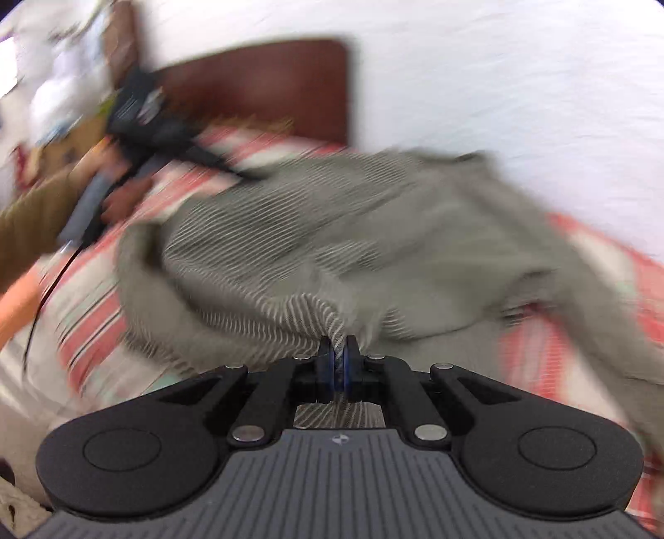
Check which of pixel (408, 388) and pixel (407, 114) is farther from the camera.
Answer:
Pixel (407, 114).
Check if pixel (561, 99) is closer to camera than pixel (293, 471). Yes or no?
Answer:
No.
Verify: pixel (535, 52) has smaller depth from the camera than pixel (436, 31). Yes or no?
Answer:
Yes.
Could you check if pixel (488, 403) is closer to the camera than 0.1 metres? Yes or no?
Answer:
Yes.
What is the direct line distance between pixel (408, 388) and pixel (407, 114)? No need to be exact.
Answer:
0.49 metres.
